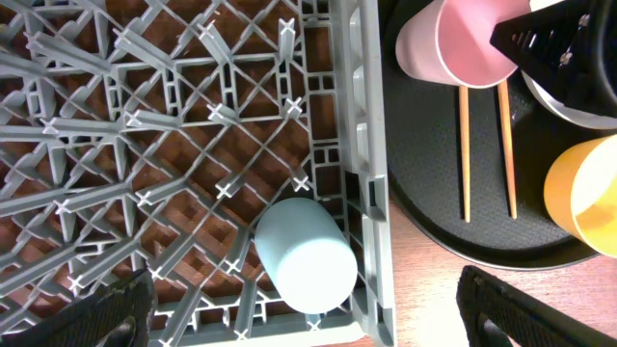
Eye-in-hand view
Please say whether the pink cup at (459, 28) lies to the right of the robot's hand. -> yes
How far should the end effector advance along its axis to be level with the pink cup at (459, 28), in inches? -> 8.0 inches
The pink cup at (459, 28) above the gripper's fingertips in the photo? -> yes
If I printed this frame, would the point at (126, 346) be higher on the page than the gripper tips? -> no
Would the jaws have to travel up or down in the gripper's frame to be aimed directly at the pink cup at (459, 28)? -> up
